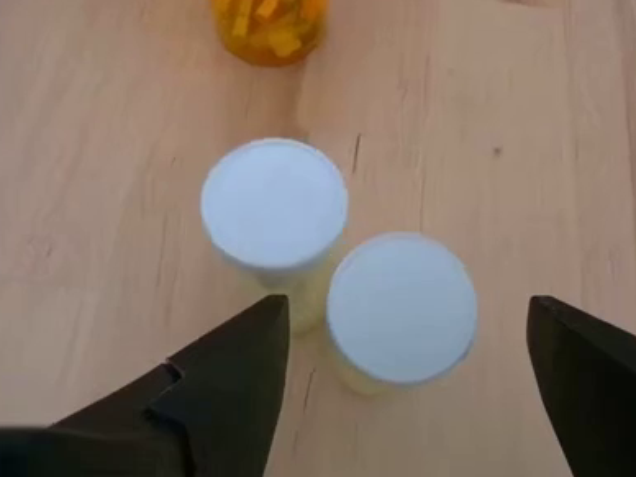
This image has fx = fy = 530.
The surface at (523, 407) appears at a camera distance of 5.6in.
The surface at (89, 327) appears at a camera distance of 5.9in.
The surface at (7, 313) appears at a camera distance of 6.0in.
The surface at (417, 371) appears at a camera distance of 3.4in.
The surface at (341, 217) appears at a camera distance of 3.8in.
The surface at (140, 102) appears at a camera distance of 6.9in.
